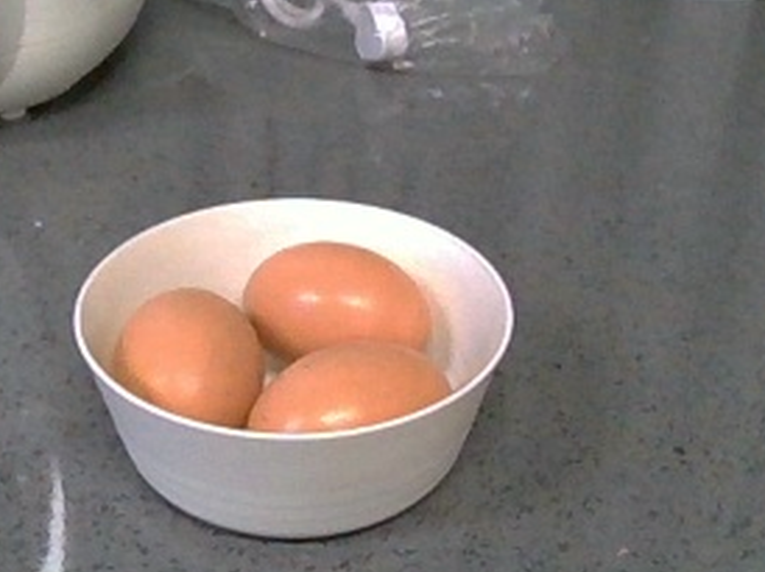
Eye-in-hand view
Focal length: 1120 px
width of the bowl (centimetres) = 10.8
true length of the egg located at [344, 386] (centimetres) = 4.8
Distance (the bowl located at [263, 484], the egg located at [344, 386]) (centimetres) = 3.1
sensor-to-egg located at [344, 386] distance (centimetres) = 27.6
